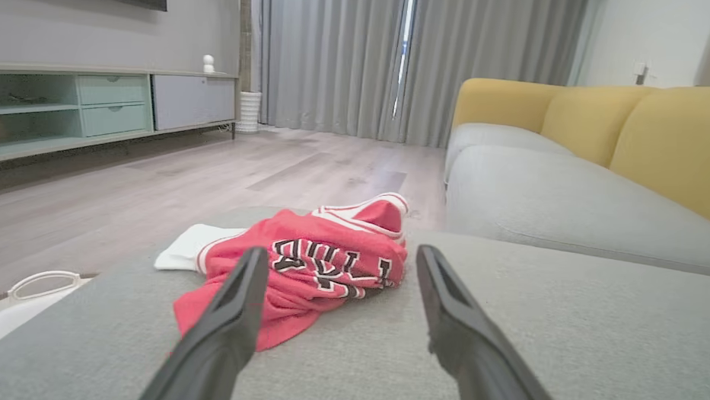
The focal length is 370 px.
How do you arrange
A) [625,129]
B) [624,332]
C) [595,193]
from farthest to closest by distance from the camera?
1. [625,129]
2. [595,193]
3. [624,332]

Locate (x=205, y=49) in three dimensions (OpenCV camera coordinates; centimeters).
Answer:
(-123.2, -123.0, 308.0)

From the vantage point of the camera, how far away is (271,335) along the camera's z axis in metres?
0.27

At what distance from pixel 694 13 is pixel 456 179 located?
1438mm

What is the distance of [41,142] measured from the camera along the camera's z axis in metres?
1.61

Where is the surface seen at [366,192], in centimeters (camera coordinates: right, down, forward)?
(5.9, -3.9, 202.2)

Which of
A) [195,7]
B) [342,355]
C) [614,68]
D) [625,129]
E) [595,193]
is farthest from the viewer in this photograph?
[195,7]

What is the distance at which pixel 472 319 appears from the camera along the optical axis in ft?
0.26

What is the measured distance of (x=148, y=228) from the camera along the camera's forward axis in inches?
51.56

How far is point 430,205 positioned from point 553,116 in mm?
1216

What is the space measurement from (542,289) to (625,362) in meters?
0.10

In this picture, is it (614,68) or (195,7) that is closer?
(614,68)

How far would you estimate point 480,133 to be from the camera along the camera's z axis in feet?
6.82

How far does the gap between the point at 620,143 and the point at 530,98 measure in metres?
1.28

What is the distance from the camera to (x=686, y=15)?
70.62 inches

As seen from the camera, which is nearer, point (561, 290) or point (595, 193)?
point (561, 290)

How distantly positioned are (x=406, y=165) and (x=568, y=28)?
2.00 m

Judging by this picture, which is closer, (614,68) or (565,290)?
(565,290)

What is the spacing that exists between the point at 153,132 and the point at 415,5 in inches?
103.48

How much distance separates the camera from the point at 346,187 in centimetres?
208.3

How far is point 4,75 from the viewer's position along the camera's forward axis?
5.331 ft

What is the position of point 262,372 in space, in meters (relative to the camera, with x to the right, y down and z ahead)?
(-0.063, 0.118, 0.245)

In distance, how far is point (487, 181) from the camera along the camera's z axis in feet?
3.35
